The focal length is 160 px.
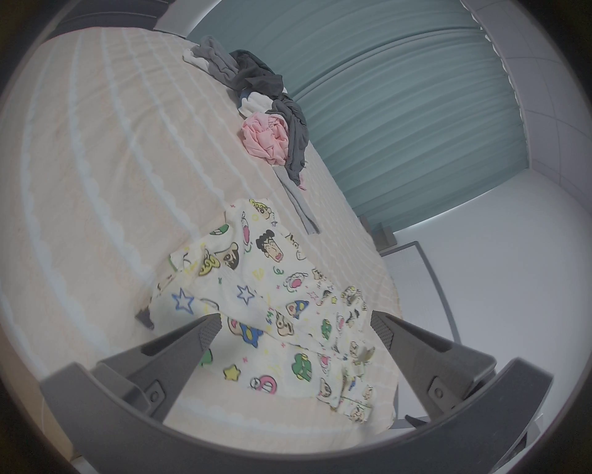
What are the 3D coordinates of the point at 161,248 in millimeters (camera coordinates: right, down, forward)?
(-146, 13, 143)

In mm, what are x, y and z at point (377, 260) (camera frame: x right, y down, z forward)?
(556, 159, 1001)

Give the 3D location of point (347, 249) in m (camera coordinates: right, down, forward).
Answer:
(0.249, 0.058, 0.739)

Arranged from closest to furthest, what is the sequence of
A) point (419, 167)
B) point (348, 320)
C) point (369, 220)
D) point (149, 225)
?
1. point (149, 225)
2. point (348, 320)
3. point (419, 167)
4. point (369, 220)

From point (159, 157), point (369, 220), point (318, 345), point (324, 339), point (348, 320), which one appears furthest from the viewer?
point (369, 220)

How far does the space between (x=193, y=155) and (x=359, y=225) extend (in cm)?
122.6

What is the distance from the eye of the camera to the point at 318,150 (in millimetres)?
1390

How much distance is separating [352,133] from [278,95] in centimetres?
110.8

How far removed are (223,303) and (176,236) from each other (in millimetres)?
97

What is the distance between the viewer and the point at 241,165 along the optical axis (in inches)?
12.42

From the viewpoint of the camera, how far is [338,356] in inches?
11.04

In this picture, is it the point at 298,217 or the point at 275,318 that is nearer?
the point at 275,318

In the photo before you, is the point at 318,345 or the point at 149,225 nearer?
the point at 149,225

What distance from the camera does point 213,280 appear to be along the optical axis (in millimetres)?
149

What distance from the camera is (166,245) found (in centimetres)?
15.0

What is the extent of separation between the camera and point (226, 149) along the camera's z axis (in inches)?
11.63

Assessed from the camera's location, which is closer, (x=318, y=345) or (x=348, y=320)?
(x=318, y=345)

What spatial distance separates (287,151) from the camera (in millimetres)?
424

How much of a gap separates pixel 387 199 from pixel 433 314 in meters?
1.16

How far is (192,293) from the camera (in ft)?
0.46

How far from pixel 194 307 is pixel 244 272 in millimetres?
94

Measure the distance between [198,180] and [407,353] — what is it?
29.3 centimetres

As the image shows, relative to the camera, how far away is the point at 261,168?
1.250ft
